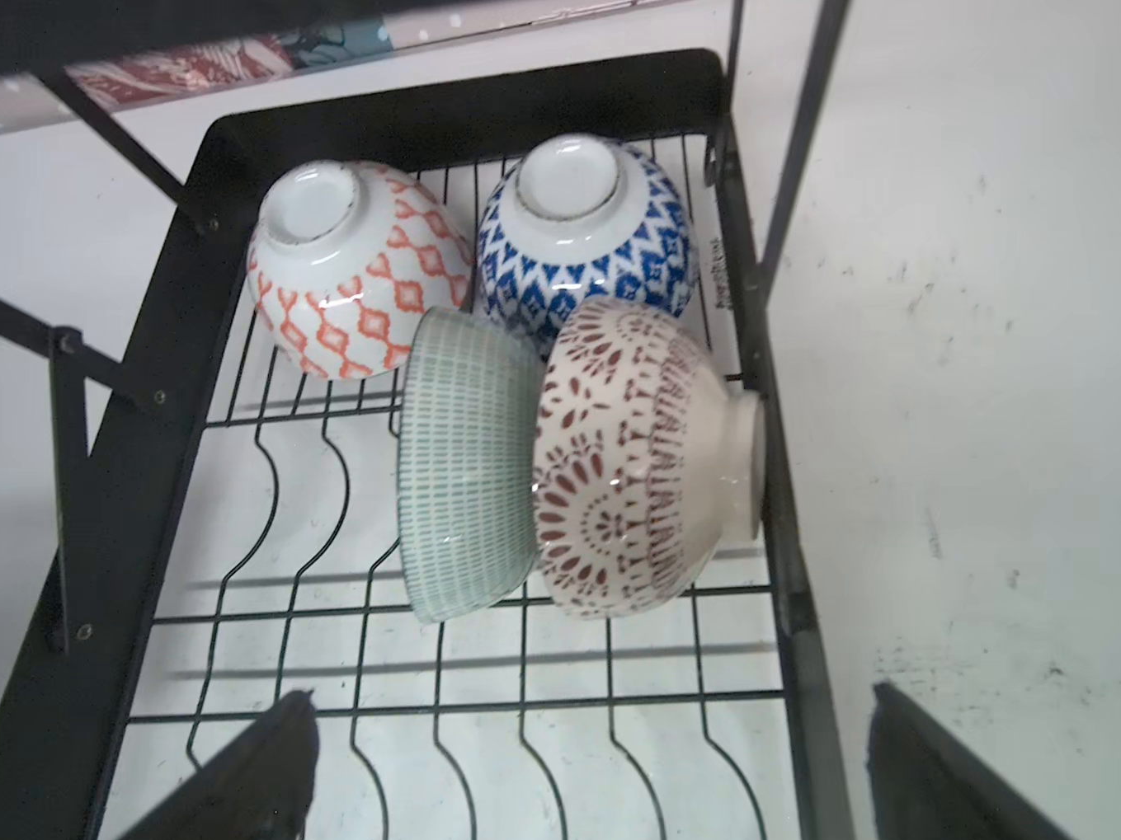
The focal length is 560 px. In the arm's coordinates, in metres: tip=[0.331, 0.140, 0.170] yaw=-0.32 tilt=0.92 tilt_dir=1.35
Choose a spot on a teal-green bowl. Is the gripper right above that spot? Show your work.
Teal-green bowl: pixel (460, 470)
Where the gripper would land: (641, 701)
Error right in the image ≈ -0.049 m
Error up in the image ≈ 0.061 m
Image right, in the arm's axes = (cos(yaw), sin(yaw)) = (cos(-0.32), sin(-0.32)) = (0.949, -0.315)
Image up, in the arm's axes = (-sin(yaw), cos(yaw)) = (0.315, 0.949)
Move = error right × image right + error up × image up = -0.049 × (0.949, -0.315) + 0.061 × (0.315, 0.949) = (-0.027, 0.073) m
New position = tip + move = (0.331, 0.140) + (-0.027, 0.073) = (0.304, 0.213) m
Distance to move = √((-0.027)² + 0.073²) = 0.078 m
Lined up (within 0.02 m)? 0.078 ≥ 0.02, so no
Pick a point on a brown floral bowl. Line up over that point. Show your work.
Brown floral bowl: pixel (628, 462)
Where the gripper would land: (641, 701)
Error right in the image ≈ 0.003 m
Error up in the image ≈ 0.060 m
Image right, in the arm's axes = (cos(yaw), sin(yaw)) = (cos(-0.32), sin(-0.32)) = (0.949, -0.315)
Image up, in the arm's axes = (-sin(yaw), cos(yaw)) = (0.315, 0.949)
Move = error right × image right + error up × image up = 0.003 × (0.949, -0.315) + 0.060 × (0.315, 0.949) = (0.022, 0.056) m
New position = tip + move = (0.331, 0.140) + (0.022, 0.056) = (0.353, 0.196) m
Distance to move = √(0.022² + 0.056²) = 0.060 m
Lined up before moving (within 0.02 m)? 0.060 ≥ 0.02, so no
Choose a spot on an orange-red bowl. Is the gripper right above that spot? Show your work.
Orange-red bowl: pixel (354, 273)
Where the gripper would land: (641, 701)
Error right in the image ≈ -0.123 m
Error up in the image ≈ 0.164 m
Image right, in the arm's axes = (cos(yaw), sin(yaw)) = (cos(-0.32), sin(-0.32)) = (0.949, -0.315)
Image up, in the arm's axes = (-sin(yaw), cos(yaw)) = (0.315, 0.949)
Move = error right × image right + error up × image up = -0.123 × (0.949, -0.315) + 0.164 × (0.315, 0.949) = (-0.065, 0.194) m
New position = tip + move = (0.331, 0.140) + (-0.065, 0.194) = (0.266, 0.334) m
Distance to move = √((-0.065)² + 0.194²) = 0.205 m
Lined up (within 0.02 m)? 0.205 ≥ 0.02, so no
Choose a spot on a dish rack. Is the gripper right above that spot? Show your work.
Dish rack: pixel (148, 429)
Where the gripper would land: (641, 701)
Error right in the image ≈ -0.218 m
Error up in the image ≈ 0.103 m
Image right, in the arm's axes = (cos(yaw), sin(yaw)) = (cos(-0.32), sin(-0.32)) = (0.949, -0.315)
Image up, in the arm's axes = (-sin(yaw), cos(yaw)) = (0.315, 0.949)
Move = error right × image right + error up × image up = -0.218 × (0.949, -0.315) + 0.103 × (0.315, 0.949) = (-0.174, 0.166) m
New position = tip + move = (0.331, 0.140) + (-0.174, 0.166) = (0.157, 0.306) m
Distance to move = √((-0.174)² + 0.166²) = 0.240 m
Lined up (within 0.02 m)? 0.240 ≥ 0.02, so no
